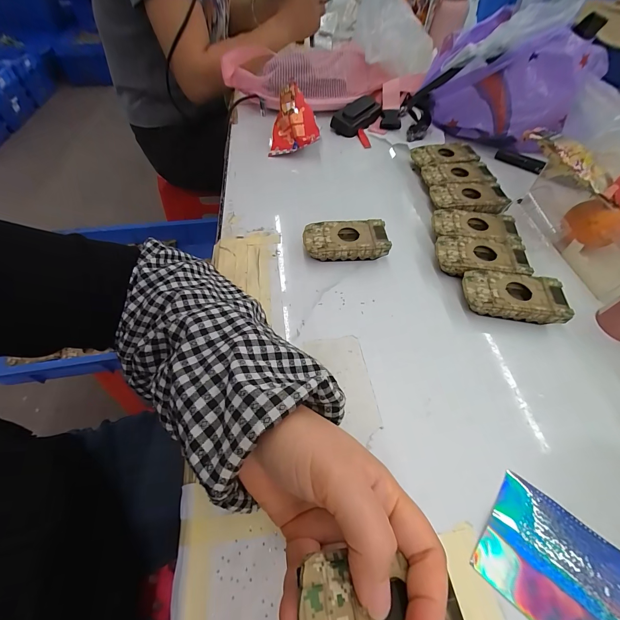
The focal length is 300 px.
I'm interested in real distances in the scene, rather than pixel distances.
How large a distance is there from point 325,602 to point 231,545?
0.109m

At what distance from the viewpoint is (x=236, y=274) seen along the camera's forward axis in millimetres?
333

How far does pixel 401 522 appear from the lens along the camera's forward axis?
0.510ft

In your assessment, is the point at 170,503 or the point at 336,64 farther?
the point at 336,64

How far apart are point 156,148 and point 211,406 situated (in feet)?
3.219

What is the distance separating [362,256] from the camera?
34.9 cm

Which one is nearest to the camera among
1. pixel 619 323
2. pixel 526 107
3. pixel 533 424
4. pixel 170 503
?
pixel 533 424

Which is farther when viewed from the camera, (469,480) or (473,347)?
(473,347)

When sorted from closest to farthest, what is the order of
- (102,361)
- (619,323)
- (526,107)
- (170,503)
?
(619,323)
(170,503)
(526,107)
(102,361)

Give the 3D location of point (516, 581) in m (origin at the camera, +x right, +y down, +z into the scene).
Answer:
(0.133, 0.175, 0.198)

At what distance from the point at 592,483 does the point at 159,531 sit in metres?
0.431

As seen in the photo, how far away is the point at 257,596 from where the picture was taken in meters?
0.189

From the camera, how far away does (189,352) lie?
186 mm

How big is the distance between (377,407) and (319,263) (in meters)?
0.175

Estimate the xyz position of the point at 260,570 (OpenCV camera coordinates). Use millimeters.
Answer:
(-32, 170, 196)

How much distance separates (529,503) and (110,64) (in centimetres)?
105.7

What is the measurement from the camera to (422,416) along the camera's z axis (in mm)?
259

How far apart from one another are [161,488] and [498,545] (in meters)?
0.357

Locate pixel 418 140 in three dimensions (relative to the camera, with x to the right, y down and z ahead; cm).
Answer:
(18.4, -28.9, 51.2)

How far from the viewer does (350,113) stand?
0.526 m

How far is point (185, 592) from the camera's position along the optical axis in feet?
0.628

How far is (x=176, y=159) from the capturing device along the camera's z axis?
93.3cm

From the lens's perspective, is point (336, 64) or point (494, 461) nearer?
point (494, 461)
